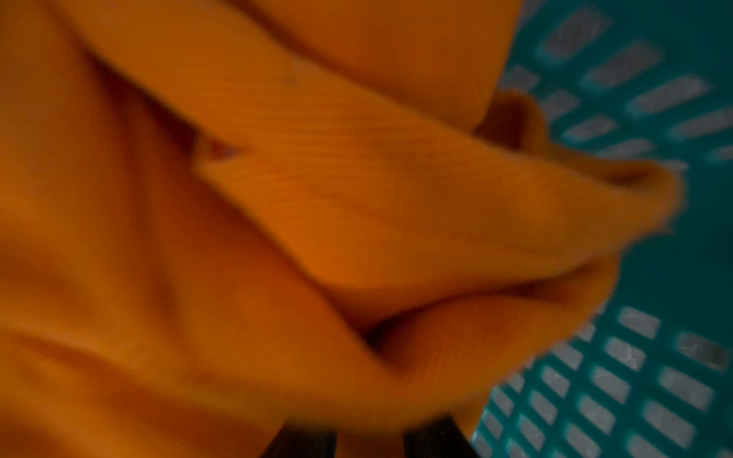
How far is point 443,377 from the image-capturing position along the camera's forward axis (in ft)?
0.194

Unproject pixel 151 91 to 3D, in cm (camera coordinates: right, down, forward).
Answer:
(-4.3, -2.6, 5.2)

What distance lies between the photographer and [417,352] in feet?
0.210

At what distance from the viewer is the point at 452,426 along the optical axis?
2.44 inches

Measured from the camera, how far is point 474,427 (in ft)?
0.301

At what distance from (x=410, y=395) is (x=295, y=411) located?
2.7 cm

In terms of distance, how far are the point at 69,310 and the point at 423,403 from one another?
8.0cm

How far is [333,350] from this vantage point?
0.061 metres

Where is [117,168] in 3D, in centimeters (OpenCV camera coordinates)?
(-5.1, -1.1, 5.3)

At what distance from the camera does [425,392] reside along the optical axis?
0.058 meters

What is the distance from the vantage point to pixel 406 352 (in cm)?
6.6

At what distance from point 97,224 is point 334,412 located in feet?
0.202

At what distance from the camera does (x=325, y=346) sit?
0.198 ft

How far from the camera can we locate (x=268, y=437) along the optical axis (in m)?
0.082

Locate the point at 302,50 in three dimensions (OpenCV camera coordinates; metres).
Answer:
(-0.013, -0.035, 0.055)
